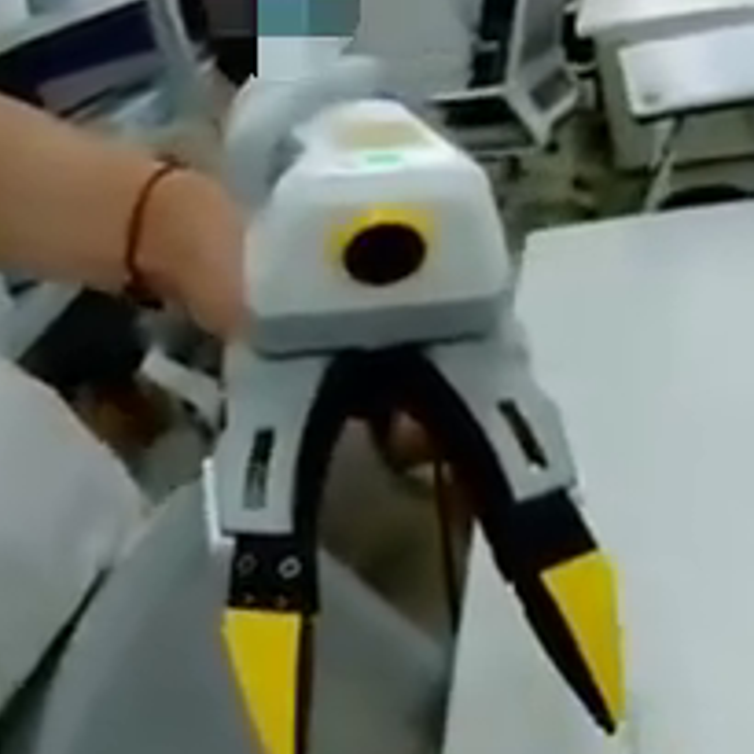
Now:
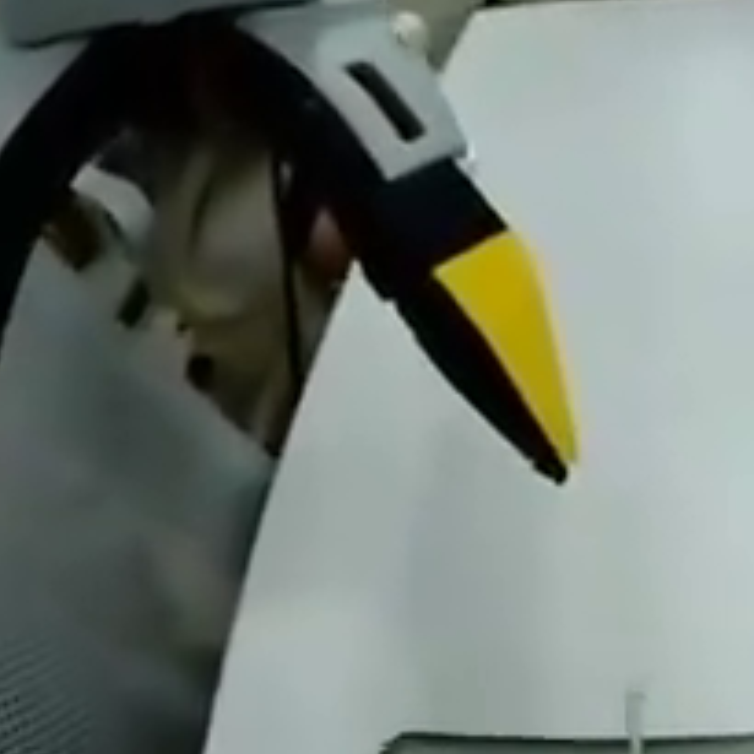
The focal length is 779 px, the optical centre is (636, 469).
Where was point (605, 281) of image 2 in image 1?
[683, 499]
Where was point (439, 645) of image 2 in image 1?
out of view
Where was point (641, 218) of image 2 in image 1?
[704, 441]
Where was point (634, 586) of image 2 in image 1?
[733, 728]
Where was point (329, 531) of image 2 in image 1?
[503, 706]
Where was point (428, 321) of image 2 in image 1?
moved
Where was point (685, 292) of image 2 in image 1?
[745, 503]
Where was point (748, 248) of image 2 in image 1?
out of view
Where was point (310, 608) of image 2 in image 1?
out of view
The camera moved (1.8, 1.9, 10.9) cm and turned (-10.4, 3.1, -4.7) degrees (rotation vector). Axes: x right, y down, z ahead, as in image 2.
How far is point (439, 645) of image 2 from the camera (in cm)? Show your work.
Match in image 1: out of view, so can't triangulate
Estimated depth ≈ 22.8 cm
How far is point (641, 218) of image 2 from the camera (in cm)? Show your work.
Match in image 1: (704, 441)
Lens distortion: too large to triangulate
Estimated depth ≈ 36.0 cm
